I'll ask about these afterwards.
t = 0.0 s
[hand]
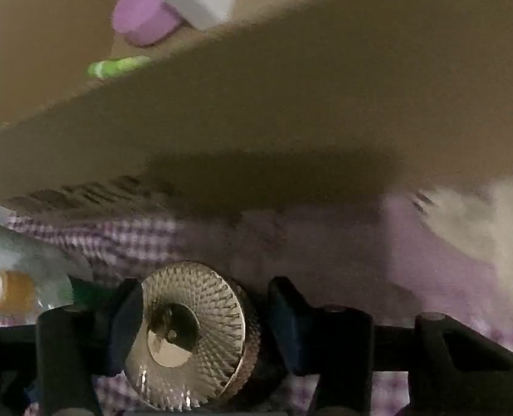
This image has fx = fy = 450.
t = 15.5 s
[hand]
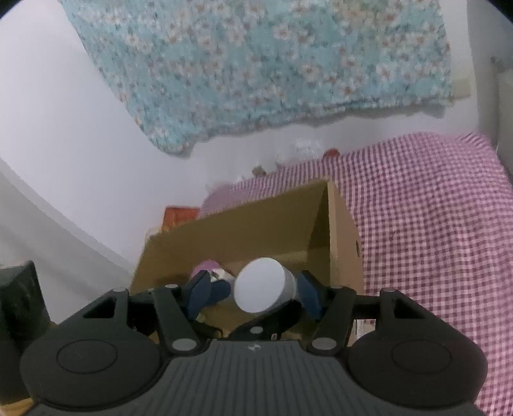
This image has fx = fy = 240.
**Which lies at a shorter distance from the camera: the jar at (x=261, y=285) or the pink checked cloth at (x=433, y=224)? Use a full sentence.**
Out of the jar at (x=261, y=285) and the pink checked cloth at (x=433, y=224), closest to the camera is the jar.

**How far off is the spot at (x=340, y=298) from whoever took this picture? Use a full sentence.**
The range from the camera to the spot at (x=340, y=298) is 3.3 in.

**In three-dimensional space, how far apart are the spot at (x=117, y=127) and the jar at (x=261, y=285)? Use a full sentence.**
The 3D distance between the spot at (x=117, y=127) and the jar at (x=261, y=285) comes to 38.6 in.

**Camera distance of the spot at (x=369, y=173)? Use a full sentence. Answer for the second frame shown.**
The camera sees the spot at (x=369, y=173) at a depth of 12.3 in.

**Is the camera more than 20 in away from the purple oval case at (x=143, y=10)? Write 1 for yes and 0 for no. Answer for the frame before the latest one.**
0

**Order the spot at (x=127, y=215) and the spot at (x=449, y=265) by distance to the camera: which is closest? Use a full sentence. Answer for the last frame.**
Depth-wise, of the spot at (x=127, y=215) and the spot at (x=449, y=265), the nearer is the spot at (x=449, y=265).

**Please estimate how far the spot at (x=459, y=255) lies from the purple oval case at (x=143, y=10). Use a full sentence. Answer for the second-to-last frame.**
The purple oval case at (x=143, y=10) lies at a distance from the spot at (x=459, y=255) of about 9.8 in.

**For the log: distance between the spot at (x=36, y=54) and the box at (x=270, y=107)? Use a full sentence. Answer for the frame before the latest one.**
The distance from the spot at (x=36, y=54) to the box at (x=270, y=107) is 9.5 in.

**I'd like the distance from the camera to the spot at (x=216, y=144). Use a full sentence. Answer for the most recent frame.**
The range from the camera to the spot at (x=216, y=144) is 40.5 in.

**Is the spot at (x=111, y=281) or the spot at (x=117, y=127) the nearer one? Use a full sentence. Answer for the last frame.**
Between the spot at (x=117, y=127) and the spot at (x=111, y=281), the nearer to the camera turns out to be the spot at (x=117, y=127).

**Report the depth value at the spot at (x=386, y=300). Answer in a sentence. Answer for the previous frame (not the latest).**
The distance between the camera and the spot at (x=386, y=300) comes out to 6.0 in.

